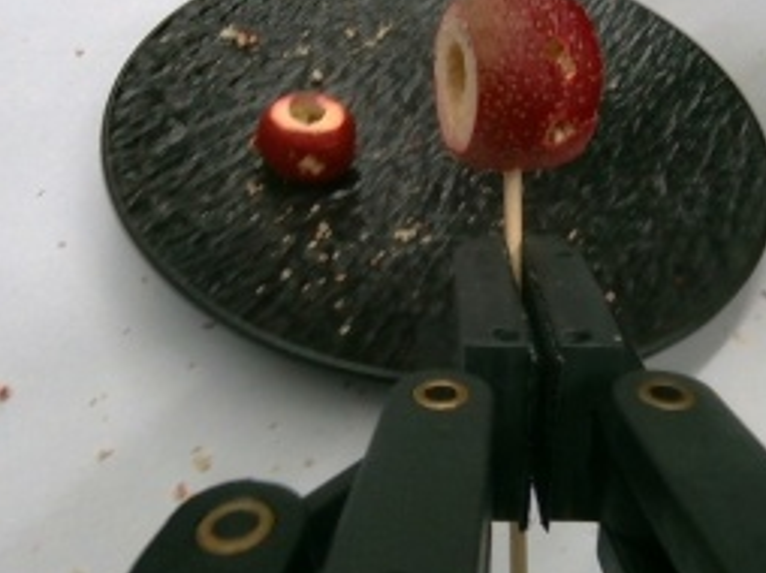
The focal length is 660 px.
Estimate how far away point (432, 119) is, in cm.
22.6
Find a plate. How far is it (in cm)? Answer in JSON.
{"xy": [649, 194], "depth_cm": 20.6}
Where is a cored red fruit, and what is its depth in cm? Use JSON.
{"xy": [523, 73], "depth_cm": 7.7}
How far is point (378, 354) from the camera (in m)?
0.15
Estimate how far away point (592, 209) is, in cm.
20.3
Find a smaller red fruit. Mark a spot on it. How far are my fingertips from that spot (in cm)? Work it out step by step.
Where the fingertips would meet: pixel (499, 297), depth ≈ 11.4 cm
Smaller red fruit: pixel (306, 134), depth ≈ 18.7 cm
Forward = object depth - fingertip depth = 18.7 - 11.4 = 7.3 cm
Right of the fingertips ≈ -4.9 cm
Down from the fingertips ≈ -4.2 cm
Straight-line distance = √(forward² + right² + down²) = √(7.3² + (-4.9)² + (-4.2)²) = 9.7 cm
